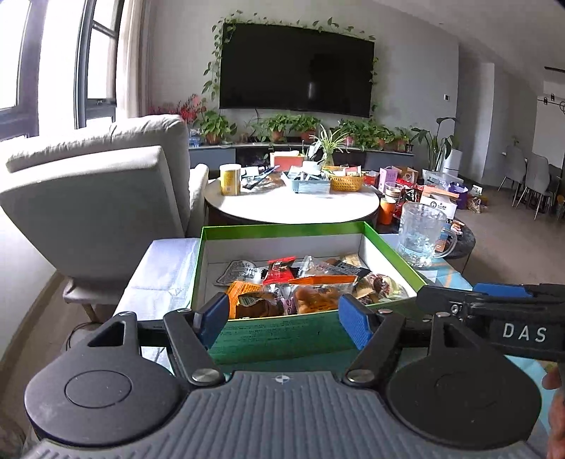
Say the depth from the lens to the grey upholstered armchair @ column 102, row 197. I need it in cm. Somewhere near 51.9 cm.
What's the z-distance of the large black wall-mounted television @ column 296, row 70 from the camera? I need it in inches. The depth is 88.7 in.
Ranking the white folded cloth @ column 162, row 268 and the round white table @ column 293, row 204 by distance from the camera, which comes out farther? The round white table, by depth.
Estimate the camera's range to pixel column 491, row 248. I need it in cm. That's 167.2 cm.
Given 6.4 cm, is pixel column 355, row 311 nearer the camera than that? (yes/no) no
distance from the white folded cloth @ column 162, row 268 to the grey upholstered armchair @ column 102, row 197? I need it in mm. They're about 286 mm apart.
